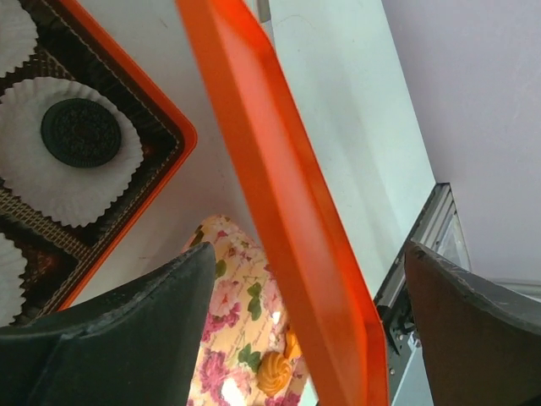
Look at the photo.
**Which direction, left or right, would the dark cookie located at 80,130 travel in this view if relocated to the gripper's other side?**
right

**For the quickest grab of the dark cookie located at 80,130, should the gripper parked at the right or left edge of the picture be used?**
left

